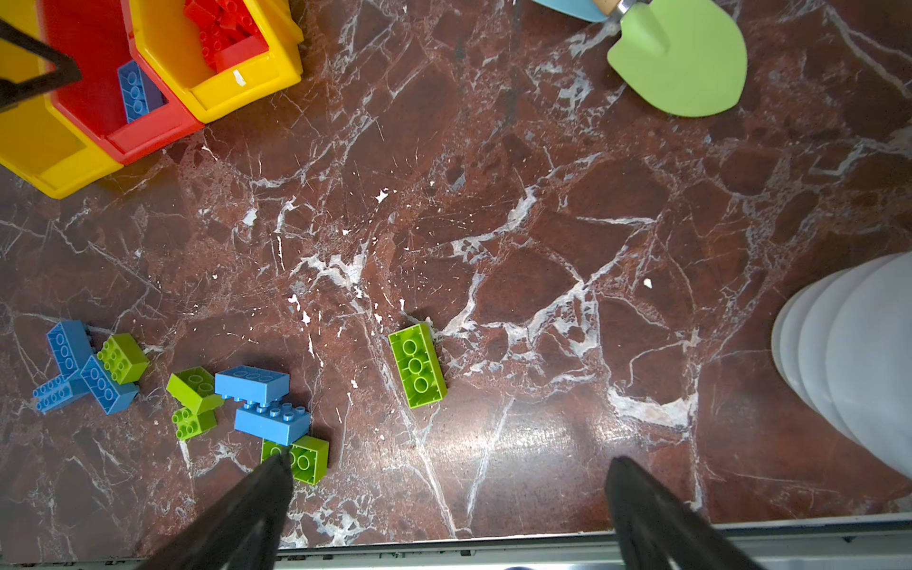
<question>Drawing a vertical line through the studded blue brick near (245, 383), how many of the green trowel and the studded blue brick near (245, 383) lie strictly to its left in the picture: one or none?</question>
<answer>none</answer>
<question>To set a sponge in the same half of the image as the green trowel, should the robot put it in the right or left half?</question>
<answer>right</answer>
<question>In a copy of this image mirrored left-to-right, is the green brick near (410, 343) to the left or right of the studded blue brick near (245, 383)?</question>
<answer>left</answer>
<question>In pixel coordinates with the origin at the top-left and y increasing downward, which has the smaller y value: the blue lego near (273, 422) or the green trowel?</question>
<answer>the green trowel</answer>
